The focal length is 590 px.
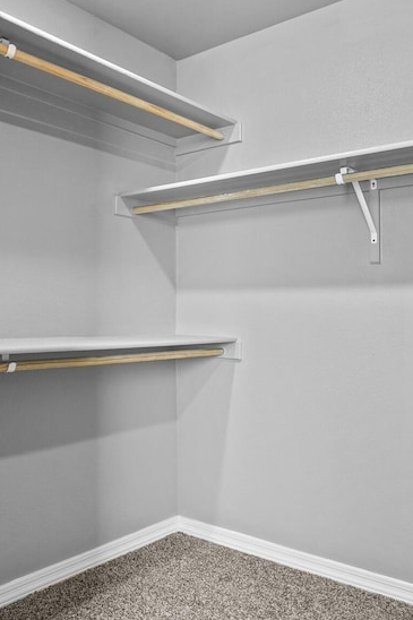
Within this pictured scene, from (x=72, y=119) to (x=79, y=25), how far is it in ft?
1.21

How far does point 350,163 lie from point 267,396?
1.03 metres

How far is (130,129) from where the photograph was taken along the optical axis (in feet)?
8.69

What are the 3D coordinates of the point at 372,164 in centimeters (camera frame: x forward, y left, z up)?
(206, -58, 50)

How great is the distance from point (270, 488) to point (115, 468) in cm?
68

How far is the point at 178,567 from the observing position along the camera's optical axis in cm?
239

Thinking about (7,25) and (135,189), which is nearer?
(7,25)

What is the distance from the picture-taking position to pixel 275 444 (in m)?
2.47

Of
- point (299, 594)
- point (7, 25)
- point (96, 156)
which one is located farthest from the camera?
point (96, 156)

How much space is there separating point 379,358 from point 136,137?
56.8 inches

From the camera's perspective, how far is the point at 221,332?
2689mm

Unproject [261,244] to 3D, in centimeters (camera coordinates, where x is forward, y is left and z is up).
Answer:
(254, -24, 28)

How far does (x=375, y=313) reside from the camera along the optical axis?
2.20 m

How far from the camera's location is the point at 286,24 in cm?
248

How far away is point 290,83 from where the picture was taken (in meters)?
2.46

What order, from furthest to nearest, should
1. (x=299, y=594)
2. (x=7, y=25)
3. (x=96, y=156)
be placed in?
(x=96, y=156), (x=299, y=594), (x=7, y=25)

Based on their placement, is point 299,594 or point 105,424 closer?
point 299,594

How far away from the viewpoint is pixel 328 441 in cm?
230

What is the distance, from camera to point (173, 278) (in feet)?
9.40

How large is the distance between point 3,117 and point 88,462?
1.37 m

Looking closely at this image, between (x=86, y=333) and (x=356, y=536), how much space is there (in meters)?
1.36

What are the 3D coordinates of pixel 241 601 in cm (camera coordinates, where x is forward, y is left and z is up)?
(209, -13, -108)

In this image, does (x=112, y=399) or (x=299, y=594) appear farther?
(x=112, y=399)
